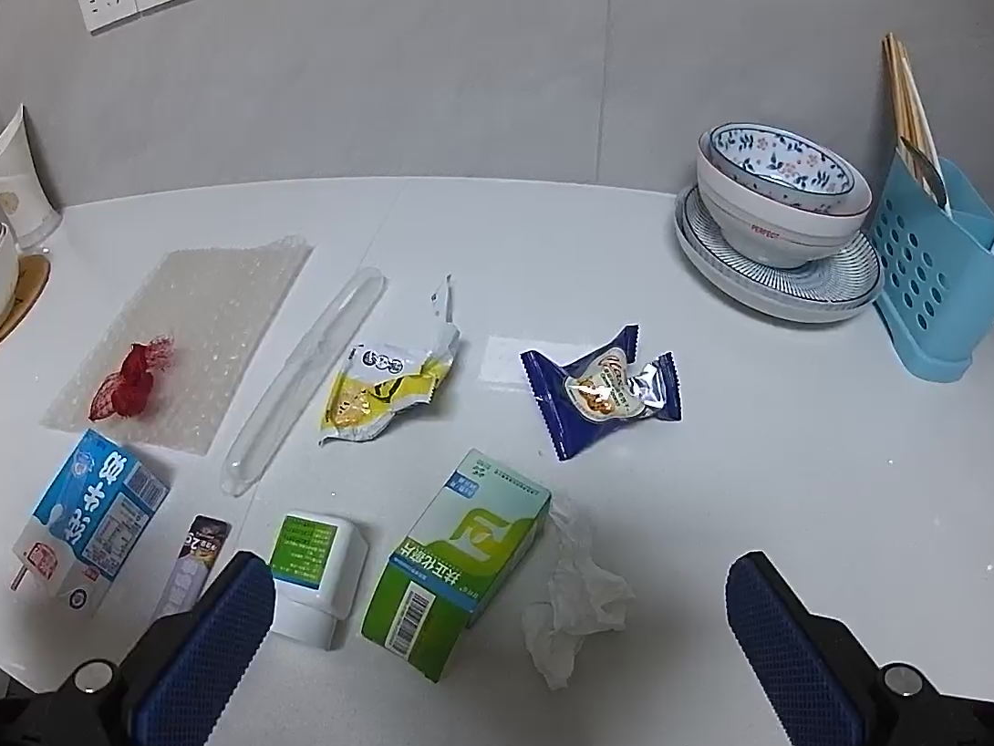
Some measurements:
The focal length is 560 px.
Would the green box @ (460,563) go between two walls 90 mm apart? yes
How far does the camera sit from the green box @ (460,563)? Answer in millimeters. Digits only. 254
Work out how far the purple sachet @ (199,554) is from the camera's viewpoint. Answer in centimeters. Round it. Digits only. 30
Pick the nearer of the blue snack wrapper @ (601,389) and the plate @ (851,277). blue snack wrapper
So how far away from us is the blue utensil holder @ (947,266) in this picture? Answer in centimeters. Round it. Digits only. 31
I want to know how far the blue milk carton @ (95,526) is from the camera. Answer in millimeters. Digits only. 270
